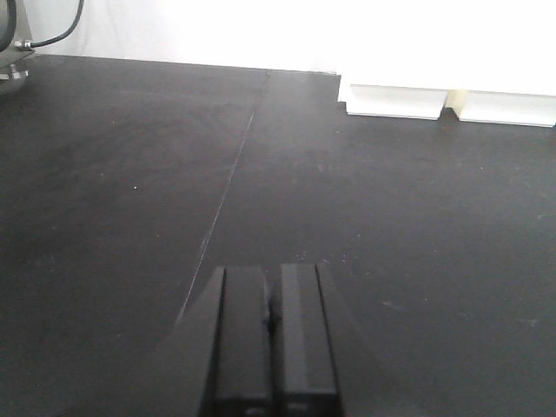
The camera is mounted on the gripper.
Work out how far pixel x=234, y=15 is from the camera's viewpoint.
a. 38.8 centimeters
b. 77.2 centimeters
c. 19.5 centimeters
b. 77.2 centimeters
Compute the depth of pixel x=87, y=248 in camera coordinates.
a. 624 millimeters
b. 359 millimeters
b. 359 millimeters
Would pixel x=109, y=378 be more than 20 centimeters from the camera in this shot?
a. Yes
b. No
a. Yes
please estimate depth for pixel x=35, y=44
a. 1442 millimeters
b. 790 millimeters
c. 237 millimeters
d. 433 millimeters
b. 790 millimeters
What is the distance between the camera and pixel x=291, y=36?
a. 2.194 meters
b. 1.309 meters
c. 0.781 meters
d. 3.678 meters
c. 0.781 meters
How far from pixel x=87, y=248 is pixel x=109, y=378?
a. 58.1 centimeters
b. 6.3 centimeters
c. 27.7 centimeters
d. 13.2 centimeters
d. 13.2 centimeters
